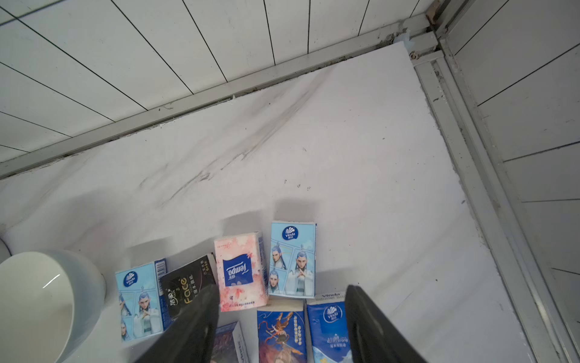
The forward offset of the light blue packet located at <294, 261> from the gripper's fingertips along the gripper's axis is 9.8 centimeters.
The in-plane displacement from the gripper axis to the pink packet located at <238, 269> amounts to 5.0 centimeters to the left and 9.4 centimeters down.
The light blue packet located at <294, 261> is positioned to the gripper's right.
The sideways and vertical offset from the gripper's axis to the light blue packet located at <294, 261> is 1.1 centimeters to the right and 8.2 centimeters down.
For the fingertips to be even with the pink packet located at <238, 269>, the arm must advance 9.7 centimeters.
